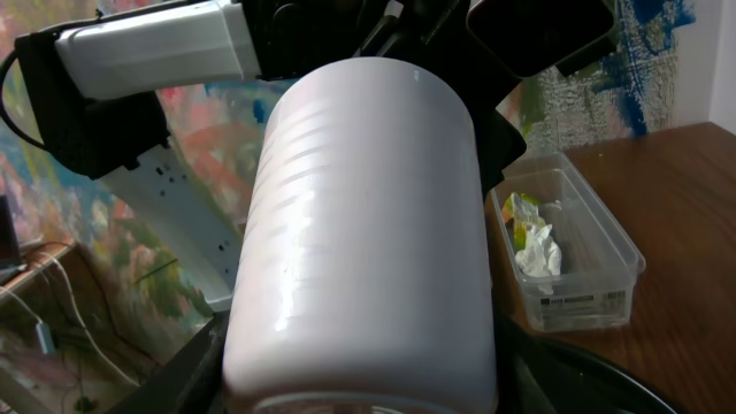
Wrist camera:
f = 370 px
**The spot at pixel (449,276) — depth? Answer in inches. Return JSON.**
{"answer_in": 3.1}

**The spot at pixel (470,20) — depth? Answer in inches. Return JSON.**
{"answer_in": 5.9}

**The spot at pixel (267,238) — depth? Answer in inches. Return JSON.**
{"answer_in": 3.4}

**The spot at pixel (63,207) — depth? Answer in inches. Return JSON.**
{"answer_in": 52.5}

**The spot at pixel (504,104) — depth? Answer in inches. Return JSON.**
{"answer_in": 32.5}

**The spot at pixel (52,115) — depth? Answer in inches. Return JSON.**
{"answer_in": 12.2}

